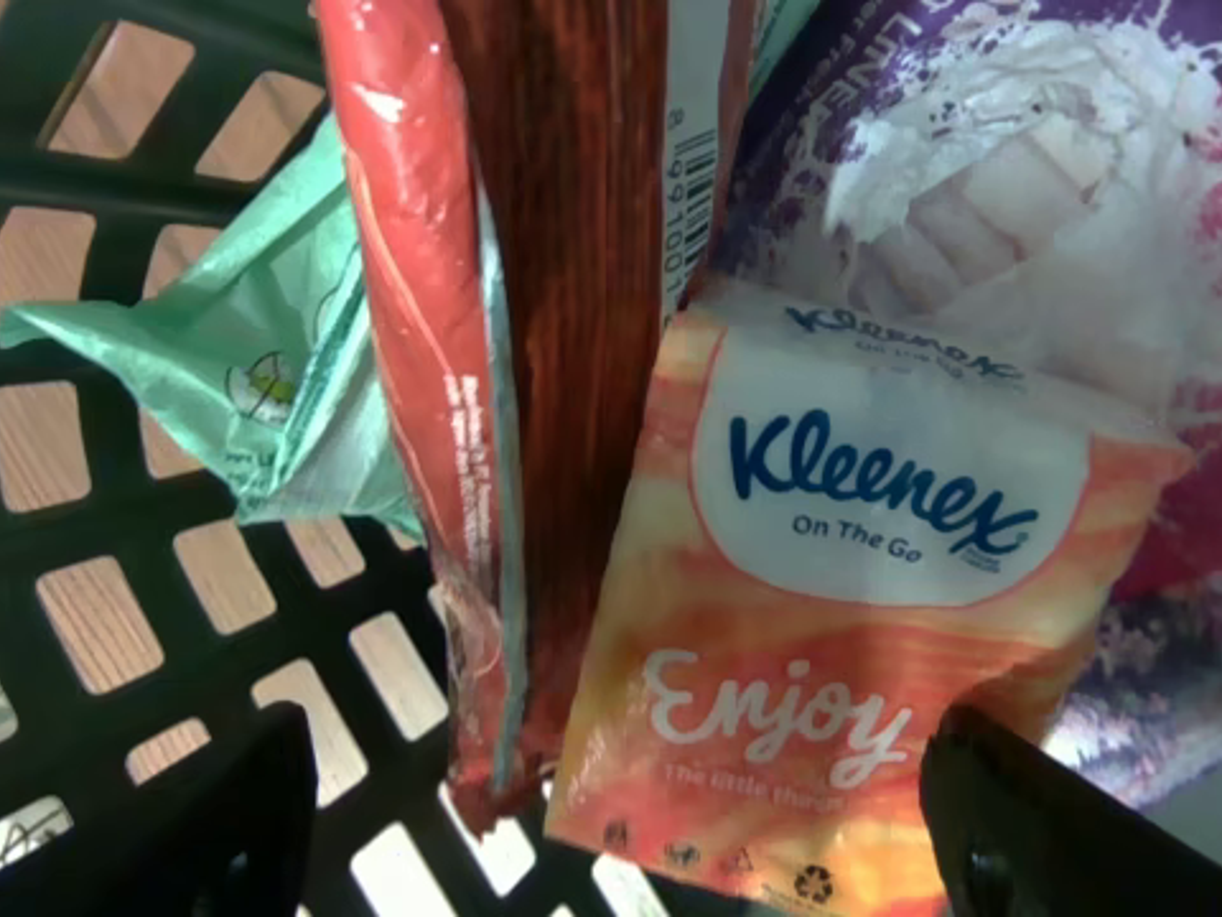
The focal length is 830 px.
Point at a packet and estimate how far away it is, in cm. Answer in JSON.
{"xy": [892, 497], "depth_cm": 8.4}
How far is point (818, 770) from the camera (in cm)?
9.7
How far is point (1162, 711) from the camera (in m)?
0.101
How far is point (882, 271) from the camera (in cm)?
9.8
